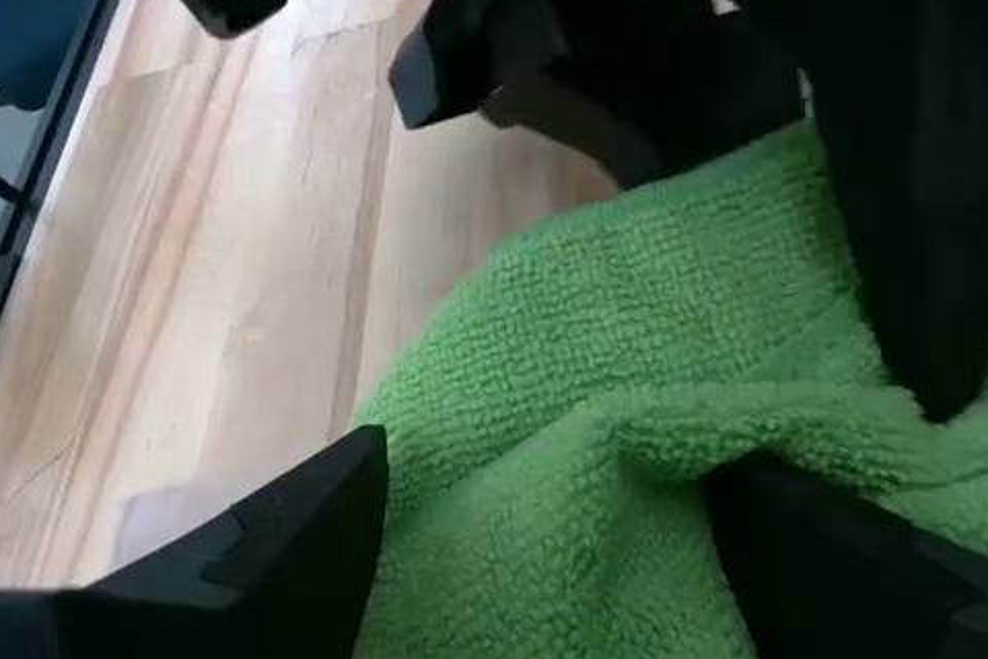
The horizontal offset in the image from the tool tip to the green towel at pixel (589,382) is 7 mm to the right.
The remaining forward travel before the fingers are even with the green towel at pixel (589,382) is 6 mm.
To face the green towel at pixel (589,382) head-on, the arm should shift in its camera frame up.
